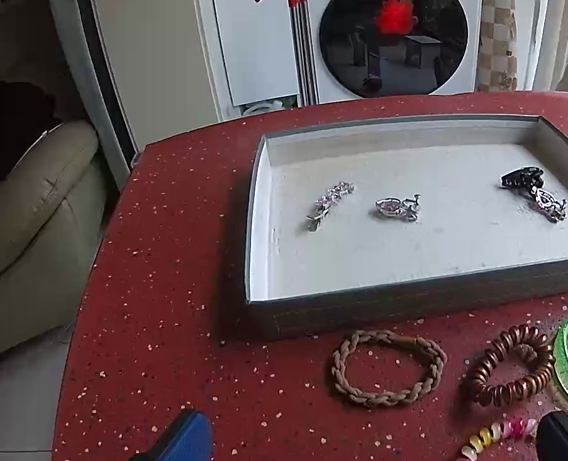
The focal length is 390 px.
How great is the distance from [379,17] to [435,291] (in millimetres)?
1177

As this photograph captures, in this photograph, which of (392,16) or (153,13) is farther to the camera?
(392,16)

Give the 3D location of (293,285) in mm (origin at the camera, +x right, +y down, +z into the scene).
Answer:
(6, 36, 255)

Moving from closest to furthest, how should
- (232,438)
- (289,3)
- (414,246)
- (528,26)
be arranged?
(232,438)
(414,246)
(289,3)
(528,26)

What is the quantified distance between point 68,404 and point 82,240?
29.18 inches

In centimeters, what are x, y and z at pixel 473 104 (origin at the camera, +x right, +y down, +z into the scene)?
(23.8, -17.8, 45.3)

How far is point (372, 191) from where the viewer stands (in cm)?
31.8

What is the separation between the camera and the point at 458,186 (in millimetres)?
307

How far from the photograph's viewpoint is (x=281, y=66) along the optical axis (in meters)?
1.237

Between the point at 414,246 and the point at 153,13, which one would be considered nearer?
the point at 414,246

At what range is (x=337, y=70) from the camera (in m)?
1.217

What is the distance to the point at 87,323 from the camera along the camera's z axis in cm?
27.8

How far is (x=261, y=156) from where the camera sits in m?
0.344

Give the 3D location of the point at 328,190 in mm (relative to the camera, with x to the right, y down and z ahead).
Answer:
(37, -34, 331)

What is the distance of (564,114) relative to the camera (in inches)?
16.41

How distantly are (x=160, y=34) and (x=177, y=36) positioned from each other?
0.045 m

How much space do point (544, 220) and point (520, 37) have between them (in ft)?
4.562

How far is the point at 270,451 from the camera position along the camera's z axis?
0.174 m

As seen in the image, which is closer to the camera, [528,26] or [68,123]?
[68,123]

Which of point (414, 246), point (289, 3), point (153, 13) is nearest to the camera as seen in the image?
point (414, 246)

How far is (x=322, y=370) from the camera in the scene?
20.4 cm

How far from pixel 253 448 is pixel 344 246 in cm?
15.2

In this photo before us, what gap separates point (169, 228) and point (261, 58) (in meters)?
1.042
